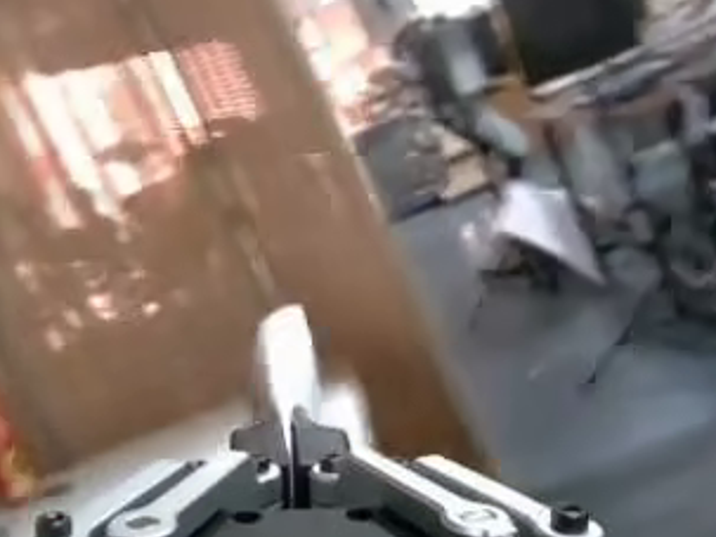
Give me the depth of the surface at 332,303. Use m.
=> Looks like 1.233 metres.
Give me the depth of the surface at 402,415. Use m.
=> Looks like 1.209 metres.
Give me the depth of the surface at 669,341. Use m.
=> Looks like 2.563 metres.
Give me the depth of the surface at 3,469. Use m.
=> Looks like 1.199 metres.
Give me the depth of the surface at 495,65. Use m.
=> Looks like 3.176 metres.
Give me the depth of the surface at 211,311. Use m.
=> Looks like 1.367 metres.
